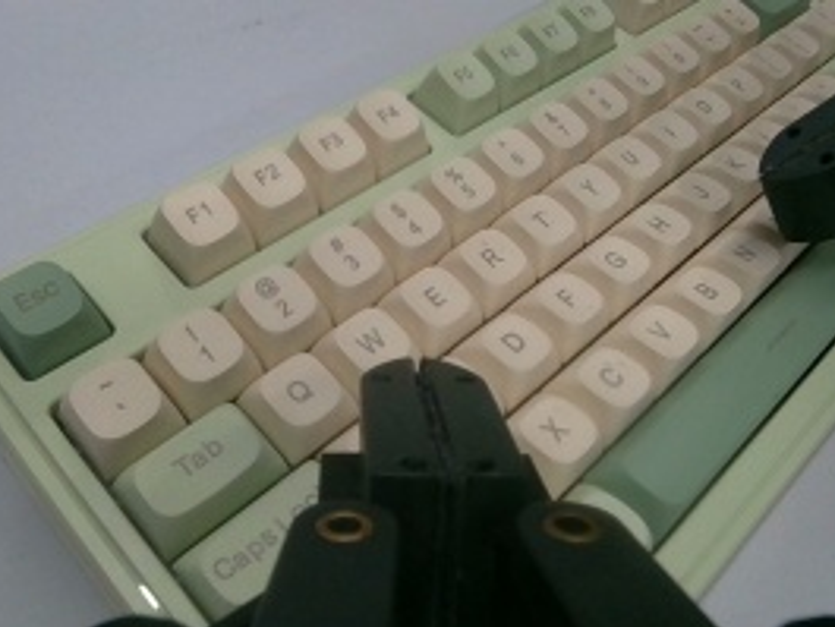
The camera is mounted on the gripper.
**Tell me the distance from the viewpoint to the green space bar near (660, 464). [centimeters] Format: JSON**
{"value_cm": 13.3}

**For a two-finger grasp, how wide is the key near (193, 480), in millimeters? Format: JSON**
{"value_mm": 16}

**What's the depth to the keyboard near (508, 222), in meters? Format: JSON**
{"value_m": 0.164}

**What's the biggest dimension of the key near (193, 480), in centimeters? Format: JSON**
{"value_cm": 2.6}

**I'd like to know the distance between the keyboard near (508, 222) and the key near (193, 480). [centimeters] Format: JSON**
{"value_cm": 9.6}

